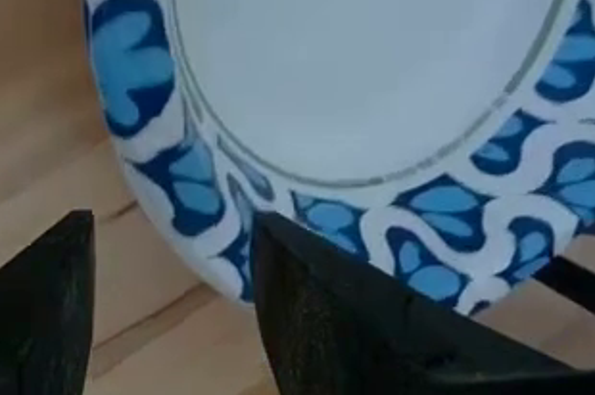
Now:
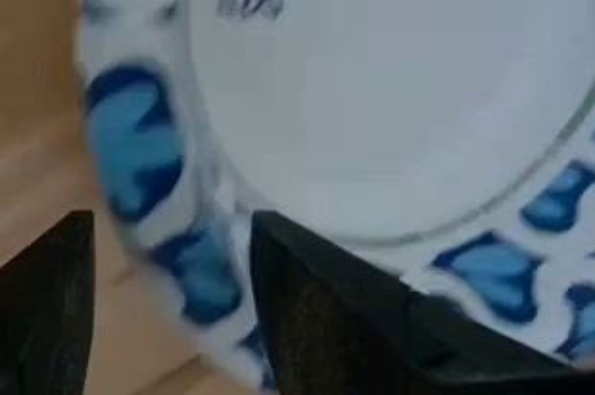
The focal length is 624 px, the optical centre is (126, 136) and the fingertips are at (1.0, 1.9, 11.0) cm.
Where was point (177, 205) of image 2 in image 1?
[167, 126]
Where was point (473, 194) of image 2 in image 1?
[428, 141]
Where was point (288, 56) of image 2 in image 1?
[262, 9]
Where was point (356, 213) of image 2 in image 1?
[328, 157]
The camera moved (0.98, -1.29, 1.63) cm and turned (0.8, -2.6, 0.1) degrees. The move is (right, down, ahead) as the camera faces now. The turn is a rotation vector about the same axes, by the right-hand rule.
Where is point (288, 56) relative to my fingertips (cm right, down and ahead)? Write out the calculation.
Same point in image 1: (262, 9)
Lens distortion: small
With the camera's turn undone = (262, 9) rotated by (-0.8, 2.6, -0.1) degrees = (291, 16)
Parallax in y = 16 − 56 = -40 px
Pixels from centre = 16 − 136 = -120 px
Depth = (focal length × move down − pixels from centre × move ahead) / parallax = (624 × (-1.29) − (-120) × 1.63) / (-40) = (-804.96 − (-195.6)) / (-40) = -609.36 / (-40) = 15.2 cm
Right of the camera = (x − centre x) × depth / focal length = (288 − 126) × 15.2 / 624 = 3.9 cm
Down from the camera = (y − centre y) × depth / focal length = (56 − 136) × 15.2 / 624 = -1.9 cm
From the fingertips = (right, down, depth) − fingertips = (3.9, -1.9, 15.2) − (1.0, 1.9, 11.0) = (2.9, -3.8, 4.2) cm
Would closing now pinch that exact spot? no
